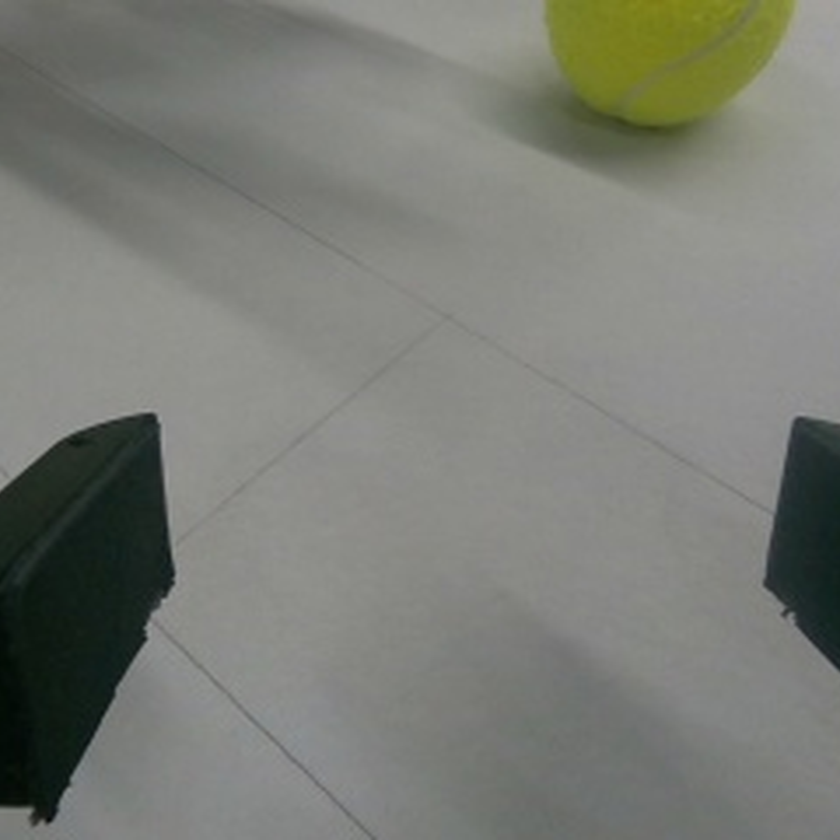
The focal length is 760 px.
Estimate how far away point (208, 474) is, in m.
0.150
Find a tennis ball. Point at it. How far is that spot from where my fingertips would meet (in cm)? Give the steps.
Where the fingertips would meet: pixel (457, 463), depth: about 11.2 cm
Tennis ball: pixel (659, 57), depth: about 19.8 cm
Ahead = object depth - fingertip depth = 19.8 - 11.2 = 8.6 cm
Right of the fingertips: about 6.0 cm
Down from the fingertips: about -10.1 cm
Straight-line distance = sqrt(ahead^2 + right^2 + down^2) = sqrt(8.6^2 + 6.0^2 + (-10.1)^2) = 14.6 cm
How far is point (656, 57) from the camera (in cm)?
19.8
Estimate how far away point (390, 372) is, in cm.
16.8
